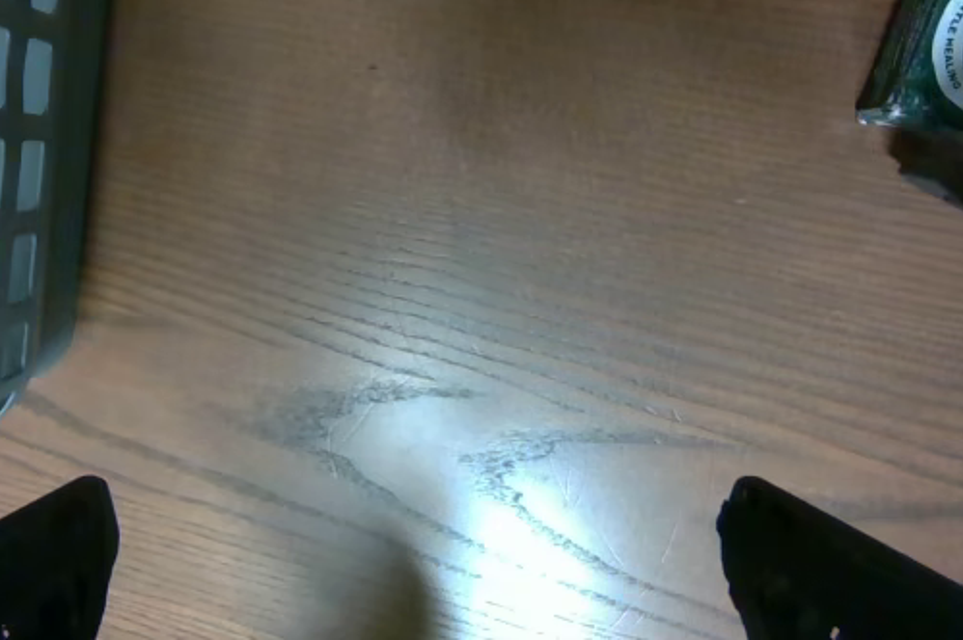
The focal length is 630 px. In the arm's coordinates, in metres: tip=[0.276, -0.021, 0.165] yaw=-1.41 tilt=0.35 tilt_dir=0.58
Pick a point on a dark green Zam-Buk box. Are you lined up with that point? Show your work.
Dark green Zam-Buk box: at (944, 87)
Going straight down, the gripper lands at: (469, 314)
Error right in the picture ≈ 0.157 m
Error up in the picture ≈ 0.087 m
Picture right, in the arm's axes = (cos(yaw), sin(yaw)) = (cos(-1.41), sin(-1.41)) = (0.160, -0.987)
Picture up, in the arm's axes = (-sin(yaw), cos(yaw)) = (0.987, 0.160)
Move = error right * picture right + error up * picture up = 0.157 * (0.160, -0.987) + 0.087 * (0.987, 0.160) = (0.111, -0.141) m
Goal = tip + move = (0.276, -0.021) + (0.111, -0.141) = (0.387, -0.162) m
Distance to move = sqrt(0.111^2 + (-0.141)^2) = 0.179 m
Lined up (within 0.02 m)? 0.179 >= 0.02, so no
